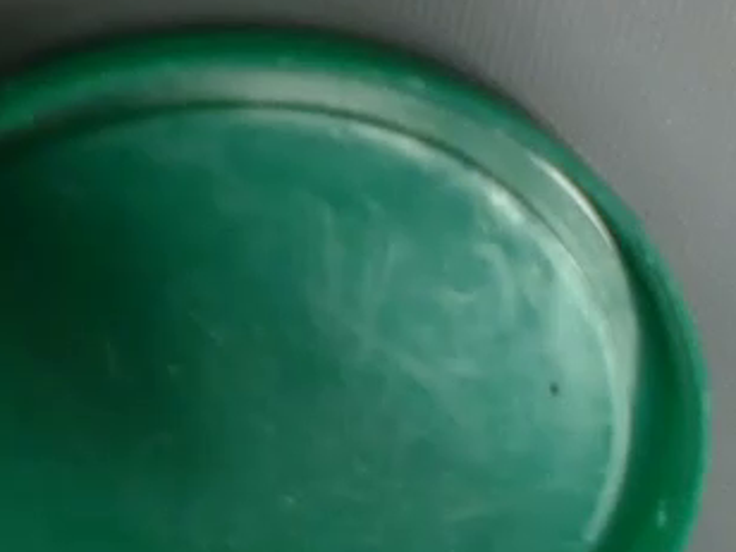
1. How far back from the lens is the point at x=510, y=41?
123 mm
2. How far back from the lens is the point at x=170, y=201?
122 mm
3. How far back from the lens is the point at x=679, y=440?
142 mm
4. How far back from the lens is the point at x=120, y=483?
135 mm
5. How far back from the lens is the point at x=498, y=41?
123 mm
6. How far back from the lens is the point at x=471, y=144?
124 mm
